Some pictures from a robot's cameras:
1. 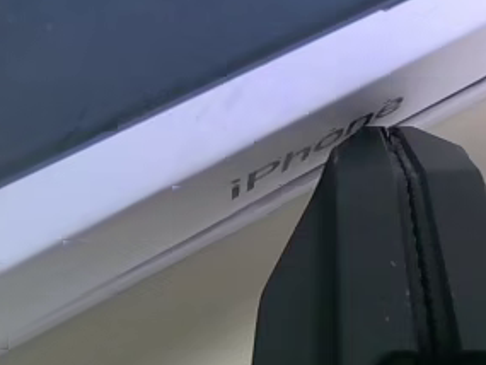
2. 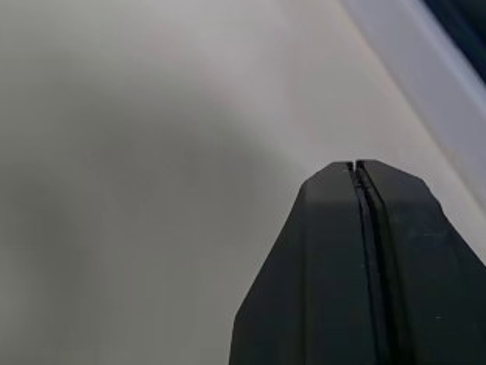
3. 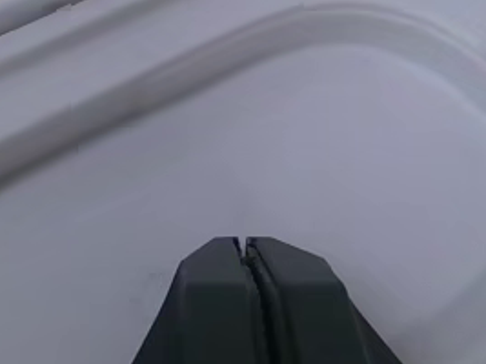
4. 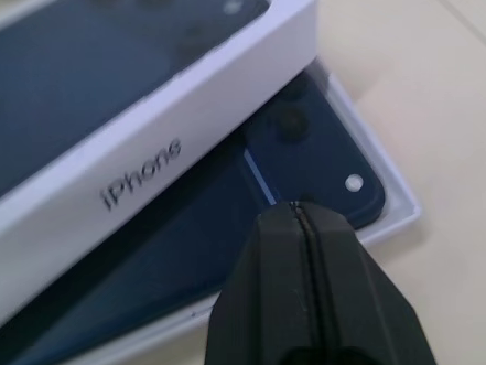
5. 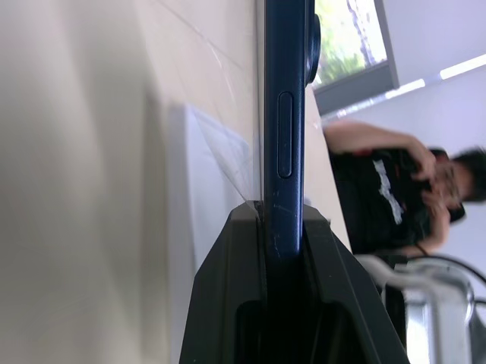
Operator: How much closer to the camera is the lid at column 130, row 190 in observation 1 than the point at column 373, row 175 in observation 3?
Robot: 0.036 metres.
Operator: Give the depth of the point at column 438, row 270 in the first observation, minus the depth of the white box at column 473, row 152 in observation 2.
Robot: -0.090 metres.
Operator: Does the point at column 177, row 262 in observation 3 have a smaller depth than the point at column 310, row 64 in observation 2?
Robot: Yes.
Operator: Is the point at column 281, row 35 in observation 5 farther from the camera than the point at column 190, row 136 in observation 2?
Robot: No.
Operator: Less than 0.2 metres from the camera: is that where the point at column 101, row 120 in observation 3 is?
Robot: Yes.
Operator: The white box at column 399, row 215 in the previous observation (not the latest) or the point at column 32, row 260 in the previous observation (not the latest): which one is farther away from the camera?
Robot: The white box at column 399, row 215 in the previous observation (not the latest).
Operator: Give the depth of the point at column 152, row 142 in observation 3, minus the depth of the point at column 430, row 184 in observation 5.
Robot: -0.866 metres.
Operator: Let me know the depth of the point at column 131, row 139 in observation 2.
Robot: 0.138 metres.
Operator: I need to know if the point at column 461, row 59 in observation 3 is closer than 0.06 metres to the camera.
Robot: No.
